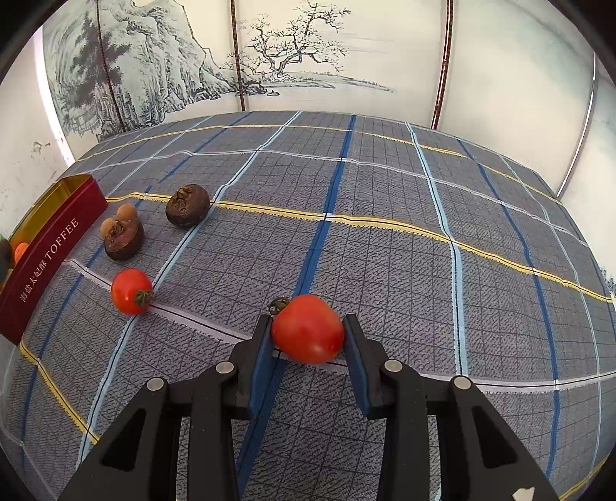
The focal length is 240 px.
How far off is the point at (324, 292) from whoever took this picture (inches)? Return JSON. -> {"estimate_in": 5.6}
Tell me the distance between the point at (324, 292) and the point at (450, 372). Answer in inches. Return JSON. -> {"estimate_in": 3.6}
Range to the point at (276, 192) (inches)? Return JSON. -> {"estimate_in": 8.2}
Distance of the point at (160, 333) from camera < 3.8 in? Return JSON. -> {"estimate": false}
is the point at (465, 136) more distant from the lens than the point at (205, 243)
Return JSON. -> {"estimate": true}
Need to know how much deeper the point at (154, 227) is than the point at (450, 372). Answer in inches. Return JSON. -> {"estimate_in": 3.3}
